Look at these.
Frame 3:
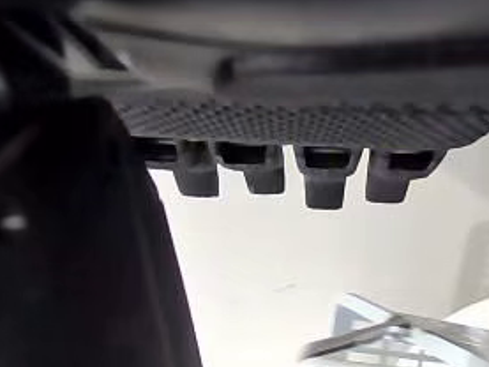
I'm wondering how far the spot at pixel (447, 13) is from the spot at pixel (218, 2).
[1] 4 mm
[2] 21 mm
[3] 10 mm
2
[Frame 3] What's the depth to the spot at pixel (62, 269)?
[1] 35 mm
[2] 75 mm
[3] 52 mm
3
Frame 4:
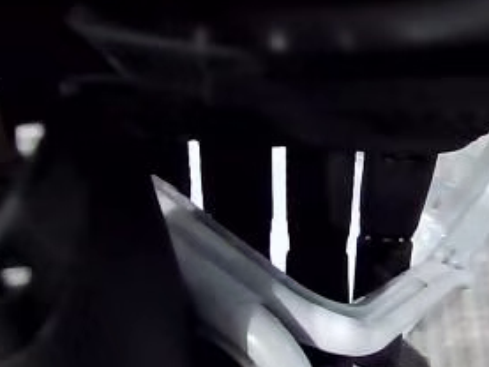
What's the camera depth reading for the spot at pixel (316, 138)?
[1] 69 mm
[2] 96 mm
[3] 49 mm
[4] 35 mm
1
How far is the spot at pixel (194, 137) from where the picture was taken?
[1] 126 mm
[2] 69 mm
2
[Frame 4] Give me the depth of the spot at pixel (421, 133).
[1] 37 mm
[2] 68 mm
2
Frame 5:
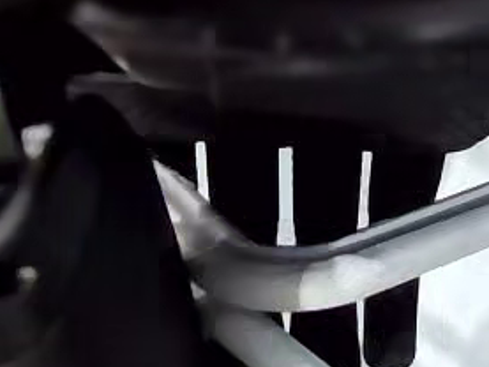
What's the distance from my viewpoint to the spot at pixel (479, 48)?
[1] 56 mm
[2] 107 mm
1
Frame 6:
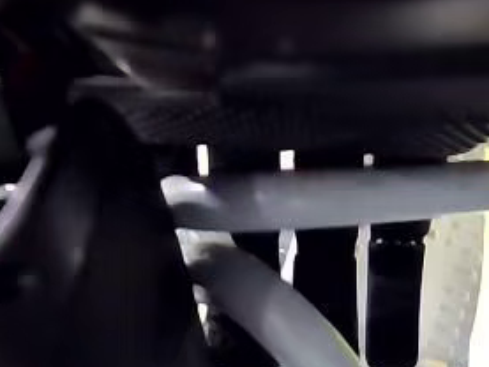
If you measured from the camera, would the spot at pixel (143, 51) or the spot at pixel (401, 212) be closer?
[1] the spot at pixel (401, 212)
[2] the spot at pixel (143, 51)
2
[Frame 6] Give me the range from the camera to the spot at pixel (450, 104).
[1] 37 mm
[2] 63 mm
2
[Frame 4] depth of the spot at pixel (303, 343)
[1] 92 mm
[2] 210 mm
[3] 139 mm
1
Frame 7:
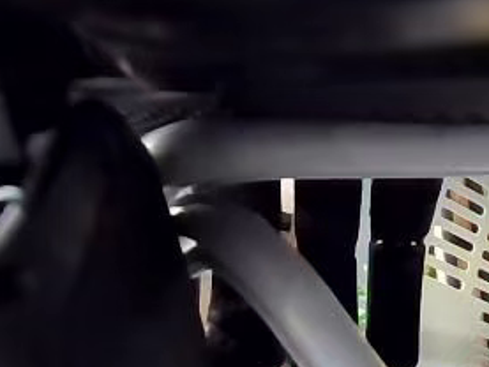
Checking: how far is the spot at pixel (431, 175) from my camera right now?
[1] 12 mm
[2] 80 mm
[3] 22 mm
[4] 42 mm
2
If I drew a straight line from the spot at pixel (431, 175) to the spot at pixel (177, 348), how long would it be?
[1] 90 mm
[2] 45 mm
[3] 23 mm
2
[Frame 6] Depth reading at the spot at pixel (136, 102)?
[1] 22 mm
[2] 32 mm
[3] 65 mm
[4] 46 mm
3
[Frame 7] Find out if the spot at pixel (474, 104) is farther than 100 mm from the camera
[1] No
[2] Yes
1
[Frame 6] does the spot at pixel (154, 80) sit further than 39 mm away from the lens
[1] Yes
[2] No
1
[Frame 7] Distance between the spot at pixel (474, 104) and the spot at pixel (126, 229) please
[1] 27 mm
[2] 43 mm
2
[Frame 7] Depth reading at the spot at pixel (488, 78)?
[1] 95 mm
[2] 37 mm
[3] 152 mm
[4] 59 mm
4
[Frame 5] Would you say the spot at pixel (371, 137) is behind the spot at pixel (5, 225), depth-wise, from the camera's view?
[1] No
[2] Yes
2
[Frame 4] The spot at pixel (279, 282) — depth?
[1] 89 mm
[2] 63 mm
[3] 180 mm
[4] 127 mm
1
